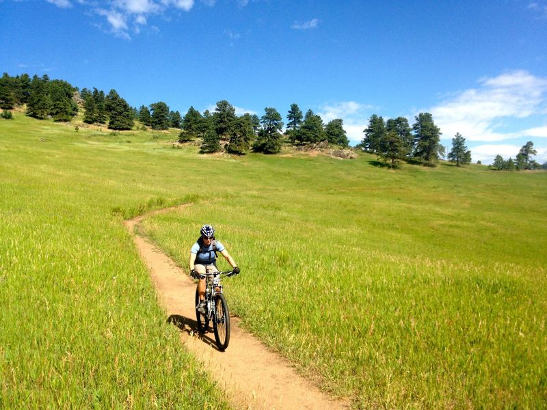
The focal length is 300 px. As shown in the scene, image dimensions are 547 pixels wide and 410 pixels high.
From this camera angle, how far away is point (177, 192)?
42188mm

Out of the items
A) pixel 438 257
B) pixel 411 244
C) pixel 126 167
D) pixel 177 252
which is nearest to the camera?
pixel 177 252

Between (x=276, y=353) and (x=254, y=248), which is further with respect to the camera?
(x=254, y=248)

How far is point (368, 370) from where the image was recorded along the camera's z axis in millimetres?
5508

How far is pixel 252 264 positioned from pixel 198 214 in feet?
55.3

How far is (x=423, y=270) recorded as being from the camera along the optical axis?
1095 cm

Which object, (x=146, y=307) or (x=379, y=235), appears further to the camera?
(x=379, y=235)

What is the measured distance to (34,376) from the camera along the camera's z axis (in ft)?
14.0

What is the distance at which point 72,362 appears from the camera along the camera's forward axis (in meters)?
4.64

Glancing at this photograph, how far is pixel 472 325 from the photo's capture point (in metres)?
6.60

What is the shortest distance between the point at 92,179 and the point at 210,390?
43.0 m

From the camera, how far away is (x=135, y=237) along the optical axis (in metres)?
17.5

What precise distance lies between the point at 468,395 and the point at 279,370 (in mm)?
3193

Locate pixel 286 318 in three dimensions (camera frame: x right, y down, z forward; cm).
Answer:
(32, 286, 760)

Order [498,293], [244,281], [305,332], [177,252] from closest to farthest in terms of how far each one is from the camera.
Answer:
[305,332] → [498,293] → [244,281] → [177,252]

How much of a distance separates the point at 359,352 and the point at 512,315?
405cm

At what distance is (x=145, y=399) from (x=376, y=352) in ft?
13.7

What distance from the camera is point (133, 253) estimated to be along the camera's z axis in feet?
39.2

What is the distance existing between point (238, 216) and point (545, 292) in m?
24.5

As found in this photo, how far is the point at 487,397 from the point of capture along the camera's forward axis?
15.6 ft

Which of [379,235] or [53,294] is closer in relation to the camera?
[53,294]

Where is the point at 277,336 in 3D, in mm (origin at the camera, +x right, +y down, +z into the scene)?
(87, 3038, 6969)

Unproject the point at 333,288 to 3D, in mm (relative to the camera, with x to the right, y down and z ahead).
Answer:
(1774, 2484, 8953)
